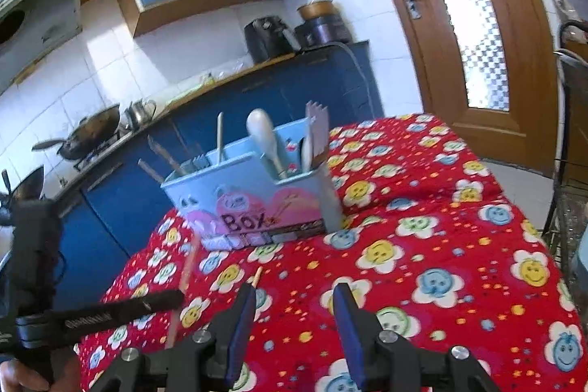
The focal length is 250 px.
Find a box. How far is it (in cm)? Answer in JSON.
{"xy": [236, 202], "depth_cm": 25.3}
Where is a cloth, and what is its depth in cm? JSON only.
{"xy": [435, 252], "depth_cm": 18.6}
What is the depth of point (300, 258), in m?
0.244
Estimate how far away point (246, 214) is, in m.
0.262
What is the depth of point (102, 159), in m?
0.577
